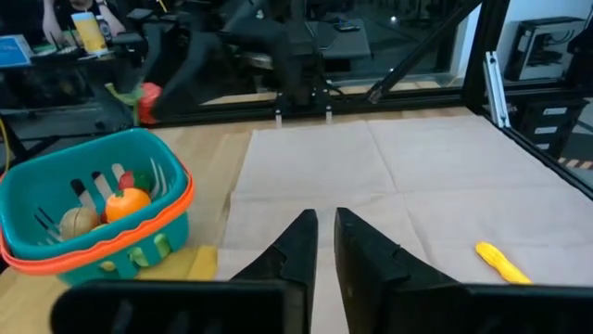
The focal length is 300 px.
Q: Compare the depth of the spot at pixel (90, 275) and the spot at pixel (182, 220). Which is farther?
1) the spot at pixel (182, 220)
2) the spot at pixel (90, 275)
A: 1) the spot at pixel (182, 220)
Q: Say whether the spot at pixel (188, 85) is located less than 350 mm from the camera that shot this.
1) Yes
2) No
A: 1) Yes
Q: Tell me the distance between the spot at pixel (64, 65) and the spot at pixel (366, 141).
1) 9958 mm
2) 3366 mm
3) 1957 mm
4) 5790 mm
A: 3) 1957 mm
